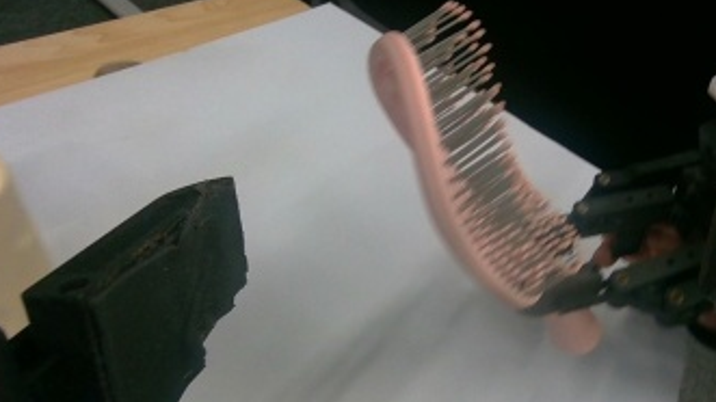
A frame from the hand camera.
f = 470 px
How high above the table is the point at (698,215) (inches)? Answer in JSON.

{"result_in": 6.0}

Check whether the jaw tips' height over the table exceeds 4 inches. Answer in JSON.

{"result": true}

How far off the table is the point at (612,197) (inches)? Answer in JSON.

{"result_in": 5.4}

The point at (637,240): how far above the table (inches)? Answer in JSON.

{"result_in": 4.6}

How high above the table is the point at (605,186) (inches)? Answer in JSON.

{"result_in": 5.4}

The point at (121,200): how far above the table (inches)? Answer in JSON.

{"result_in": 0.0}

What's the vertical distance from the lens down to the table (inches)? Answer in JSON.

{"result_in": 10.9}

